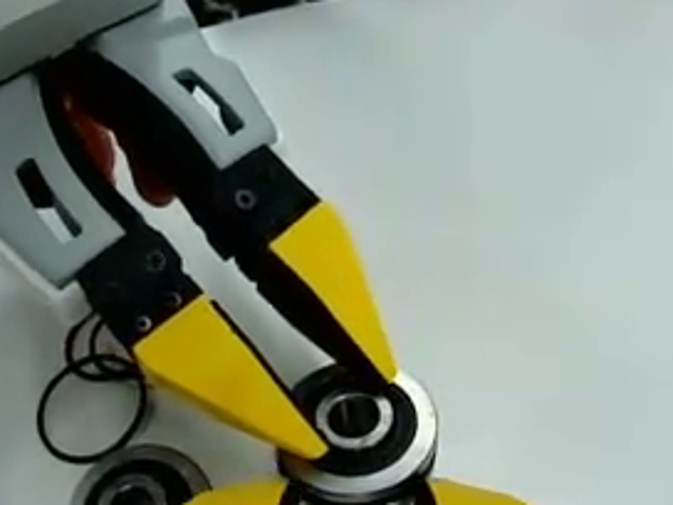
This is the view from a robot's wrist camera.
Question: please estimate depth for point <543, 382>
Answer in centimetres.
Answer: Estimated at 14.9 centimetres.

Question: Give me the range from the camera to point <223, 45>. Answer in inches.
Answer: Looks like 17.9 inches.

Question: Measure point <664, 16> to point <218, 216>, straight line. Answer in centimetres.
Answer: Roughly 57.3 centimetres.

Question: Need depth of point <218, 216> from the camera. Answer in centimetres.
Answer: I'd estimate 12.8 centimetres.

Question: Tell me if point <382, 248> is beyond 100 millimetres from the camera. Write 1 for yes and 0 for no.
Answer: 1

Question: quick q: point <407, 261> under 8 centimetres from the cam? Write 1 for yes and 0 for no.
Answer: 0

